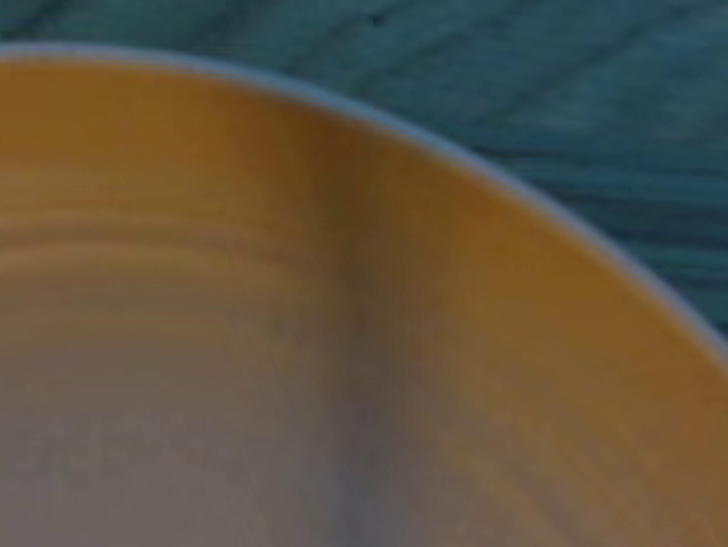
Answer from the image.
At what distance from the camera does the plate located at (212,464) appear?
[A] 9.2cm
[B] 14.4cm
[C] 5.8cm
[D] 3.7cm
B
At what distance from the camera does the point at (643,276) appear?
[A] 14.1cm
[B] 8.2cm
A
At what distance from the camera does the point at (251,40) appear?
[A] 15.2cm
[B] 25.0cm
A
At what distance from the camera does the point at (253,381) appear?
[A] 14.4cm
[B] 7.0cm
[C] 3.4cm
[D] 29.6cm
A
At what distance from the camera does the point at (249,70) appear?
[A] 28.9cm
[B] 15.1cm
B
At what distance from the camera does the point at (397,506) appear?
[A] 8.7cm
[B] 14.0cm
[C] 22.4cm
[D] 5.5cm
B
